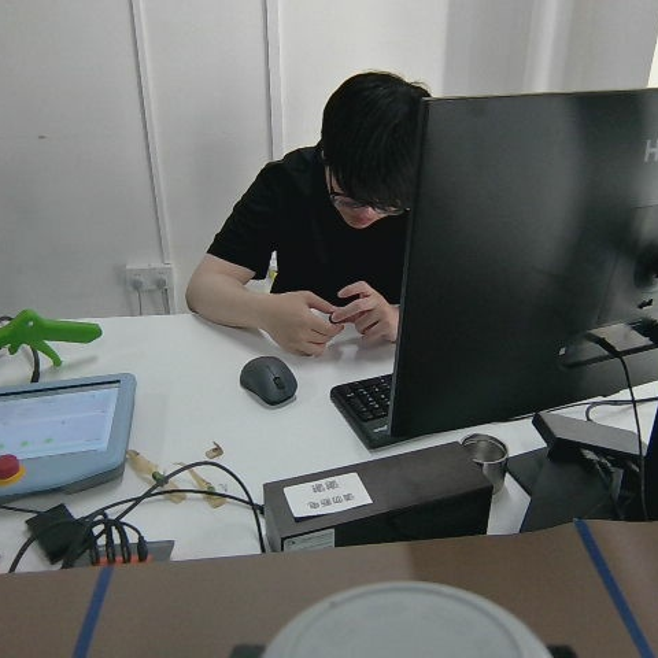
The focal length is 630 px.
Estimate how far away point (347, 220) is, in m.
1.169
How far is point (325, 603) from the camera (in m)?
0.130
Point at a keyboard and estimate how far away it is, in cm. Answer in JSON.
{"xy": [362, 400], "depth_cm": 88.4}
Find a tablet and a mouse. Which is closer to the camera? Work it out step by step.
Tablet: pixel (11, 442), depth ≈ 77.9 cm
Mouse: pixel (267, 376), depth ≈ 91.8 cm
Comparison: 77.9 < 91.8
Closer: tablet
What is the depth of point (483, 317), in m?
0.570
